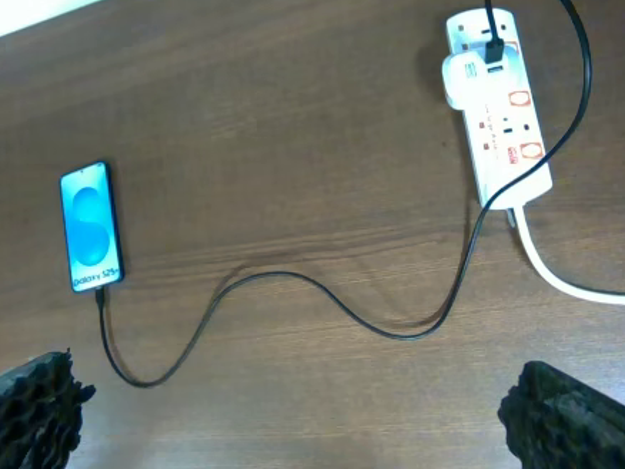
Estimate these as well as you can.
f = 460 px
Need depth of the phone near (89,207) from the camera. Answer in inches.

23.2

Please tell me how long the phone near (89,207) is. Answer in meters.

0.155

